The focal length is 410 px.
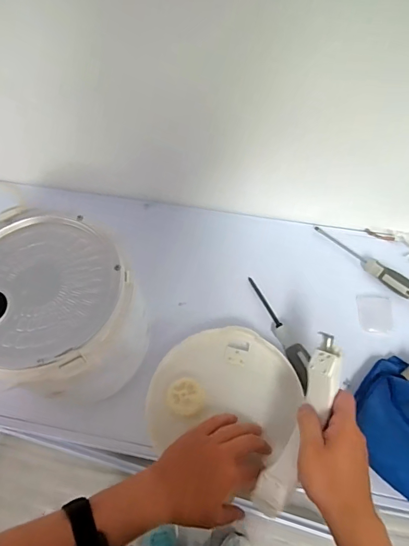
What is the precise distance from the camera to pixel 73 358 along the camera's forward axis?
1.343ft

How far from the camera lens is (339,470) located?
406 millimetres

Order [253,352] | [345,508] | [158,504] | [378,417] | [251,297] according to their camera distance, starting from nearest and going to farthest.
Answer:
[345,508]
[158,504]
[378,417]
[253,352]
[251,297]

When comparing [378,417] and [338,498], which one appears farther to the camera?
[378,417]

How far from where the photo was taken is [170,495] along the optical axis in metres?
0.434

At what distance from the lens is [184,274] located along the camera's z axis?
0.663 meters

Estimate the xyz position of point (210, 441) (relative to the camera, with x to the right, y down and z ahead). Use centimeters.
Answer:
(0.7, 19.9, 48.0)

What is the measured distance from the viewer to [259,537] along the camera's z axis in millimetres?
1359

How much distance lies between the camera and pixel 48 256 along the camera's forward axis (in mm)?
462

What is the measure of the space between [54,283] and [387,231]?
21.08 inches

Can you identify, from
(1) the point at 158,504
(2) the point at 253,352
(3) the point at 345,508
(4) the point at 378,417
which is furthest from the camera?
(2) the point at 253,352

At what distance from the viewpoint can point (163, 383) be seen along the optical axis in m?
0.564

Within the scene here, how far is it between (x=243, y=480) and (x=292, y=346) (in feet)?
0.610

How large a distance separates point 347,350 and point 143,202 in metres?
0.427

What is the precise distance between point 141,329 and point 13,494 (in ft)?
4.260

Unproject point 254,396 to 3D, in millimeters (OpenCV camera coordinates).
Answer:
(69, 171, 560)

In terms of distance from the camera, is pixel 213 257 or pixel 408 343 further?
pixel 213 257

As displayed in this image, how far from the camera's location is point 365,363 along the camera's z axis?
59.0cm

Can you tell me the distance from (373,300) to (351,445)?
268 millimetres

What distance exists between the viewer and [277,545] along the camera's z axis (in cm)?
133.0

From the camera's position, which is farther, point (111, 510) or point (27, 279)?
point (27, 279)

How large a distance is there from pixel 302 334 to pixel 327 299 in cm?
7.8

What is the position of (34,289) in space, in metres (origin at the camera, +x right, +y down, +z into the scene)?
(-0.187, 0.019, 0.446)
